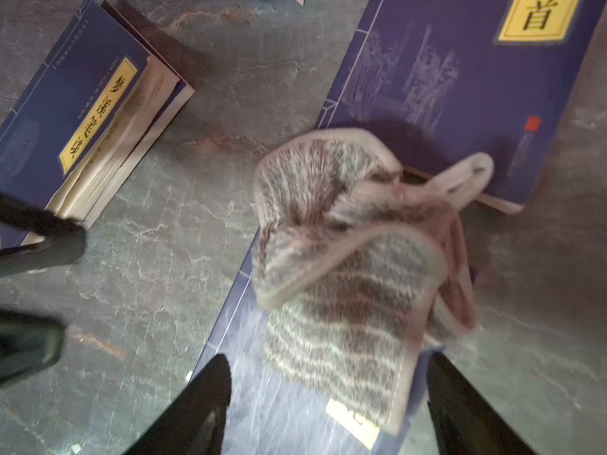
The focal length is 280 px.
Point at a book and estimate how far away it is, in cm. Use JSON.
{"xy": [464, 57], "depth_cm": 16.6}
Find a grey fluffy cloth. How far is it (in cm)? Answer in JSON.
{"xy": [363, 281], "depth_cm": 13.5}
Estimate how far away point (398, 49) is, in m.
0.184
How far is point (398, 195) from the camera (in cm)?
13.8
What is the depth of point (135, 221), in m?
0.235
